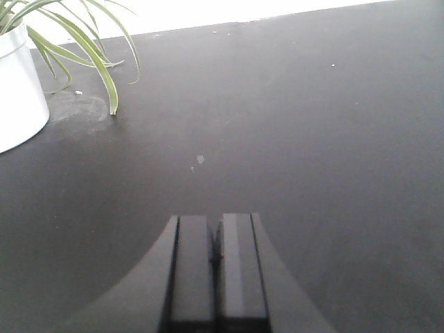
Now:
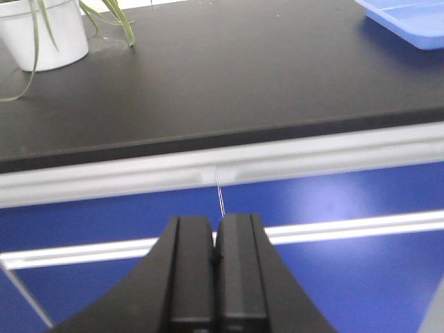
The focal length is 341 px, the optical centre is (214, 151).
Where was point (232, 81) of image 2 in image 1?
[280, 235]
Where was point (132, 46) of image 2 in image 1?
[113, 116]
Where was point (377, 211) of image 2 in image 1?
out of view
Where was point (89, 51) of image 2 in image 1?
[49, 120]
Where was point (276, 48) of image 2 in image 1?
[344, 142]
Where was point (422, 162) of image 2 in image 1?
out of view
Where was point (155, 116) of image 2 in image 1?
out of view
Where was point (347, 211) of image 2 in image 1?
out of view
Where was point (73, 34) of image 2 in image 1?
[21, 102]
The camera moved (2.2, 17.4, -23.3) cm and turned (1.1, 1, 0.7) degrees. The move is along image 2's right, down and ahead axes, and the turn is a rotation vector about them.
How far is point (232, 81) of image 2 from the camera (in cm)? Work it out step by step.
In image 1: (280, 235)
Lens distortion: small
With the camera's turn undone = (280, 235) rotated by (-1.1, -1, -0.7) degrees = (275, 241)
Disparity in y = 241 - 81 = 160 px
Pixels from centre = 241 - 151 = 90 px
Depth = (focal length × move down - pixels from centre × move ahead) / disparity = (341 × 17.4 - 90 × (-23.3)) / 160 = (5933.4 - (-2097)) / 160 = 8030.4 / 160 = 50.2 cm
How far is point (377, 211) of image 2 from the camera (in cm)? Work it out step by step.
In image 1: out of view, so can't triangulate
Depth ≈ 51.1 cm
